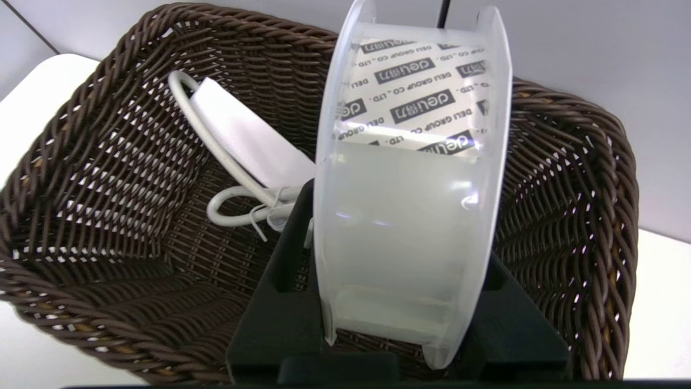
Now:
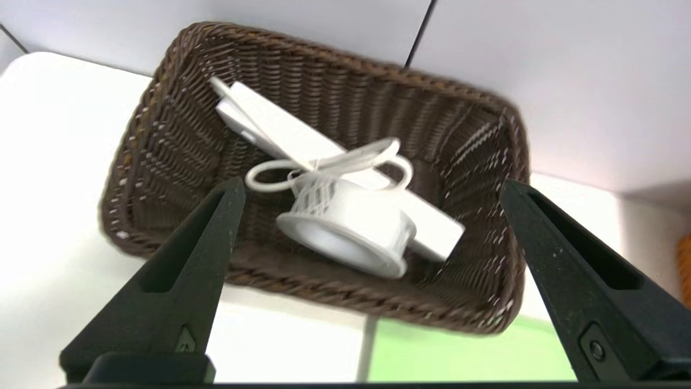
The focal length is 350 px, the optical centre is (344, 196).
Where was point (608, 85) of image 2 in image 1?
out of view
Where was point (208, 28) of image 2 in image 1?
[178, 10]
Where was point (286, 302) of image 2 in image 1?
hidden
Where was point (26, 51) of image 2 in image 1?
[59, 54]
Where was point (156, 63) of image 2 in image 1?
hidden
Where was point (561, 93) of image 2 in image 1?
out of view
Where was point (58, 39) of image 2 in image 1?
[76, 40]
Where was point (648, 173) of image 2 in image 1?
out of view
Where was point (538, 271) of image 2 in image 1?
on the gripper
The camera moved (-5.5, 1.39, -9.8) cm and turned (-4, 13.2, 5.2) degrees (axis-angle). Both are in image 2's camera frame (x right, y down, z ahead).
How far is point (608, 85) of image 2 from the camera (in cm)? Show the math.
In image 1: out of view, so can't triangulate
Depth ≈ 26.8 cm
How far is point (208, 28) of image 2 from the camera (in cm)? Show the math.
In image 1: (178, 10)
Lens distortion: small
Without the rotation = (178, 10) rotated by (4, -13.2, -5.2) degrees = (32, -34)
Disparity in x = 32 − 208 = -176 px
Pixels from centre = 32 − 344 = -312 px
Depth = (focal length × move right − pixels from centre × move ahead) ÷ disparity = (350 × (-5.5) − (-312) × (-9.8)) ÷ (-176) = (-1925 − 3057.6) ÷ (-176) = -4982.6 ÷ (-176) = 28.3 cm
